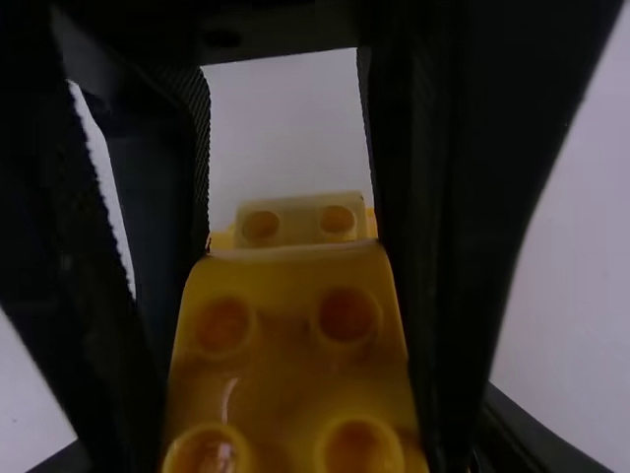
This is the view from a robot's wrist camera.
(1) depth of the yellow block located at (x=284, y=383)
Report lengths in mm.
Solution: 55 millimeters
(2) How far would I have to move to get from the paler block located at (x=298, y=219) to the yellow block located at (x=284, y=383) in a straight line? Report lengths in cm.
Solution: 3.9 centimeters
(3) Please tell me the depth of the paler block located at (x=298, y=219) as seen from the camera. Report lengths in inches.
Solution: 3.3 inches
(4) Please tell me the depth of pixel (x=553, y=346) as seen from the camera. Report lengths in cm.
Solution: 10.7 centimeters
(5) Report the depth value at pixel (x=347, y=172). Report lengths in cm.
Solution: 15.8 centimeters
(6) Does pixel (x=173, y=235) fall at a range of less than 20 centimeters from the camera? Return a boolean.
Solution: True
